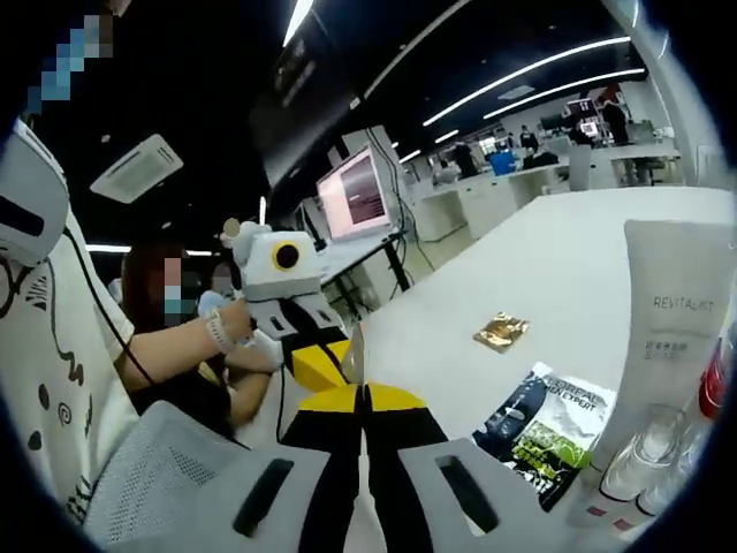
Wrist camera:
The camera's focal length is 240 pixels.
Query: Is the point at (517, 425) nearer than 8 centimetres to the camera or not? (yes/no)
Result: No
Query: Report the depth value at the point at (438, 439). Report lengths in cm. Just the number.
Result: 6.1
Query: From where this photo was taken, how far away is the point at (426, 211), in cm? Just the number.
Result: 348.7
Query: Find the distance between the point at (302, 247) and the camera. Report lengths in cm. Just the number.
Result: 22.1
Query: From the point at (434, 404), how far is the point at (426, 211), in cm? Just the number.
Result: 354.4
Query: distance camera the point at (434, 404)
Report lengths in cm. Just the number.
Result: 24.0
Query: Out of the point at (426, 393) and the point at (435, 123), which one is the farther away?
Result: point at (435, 123)
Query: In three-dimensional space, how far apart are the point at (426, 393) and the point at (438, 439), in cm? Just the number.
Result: 22.5
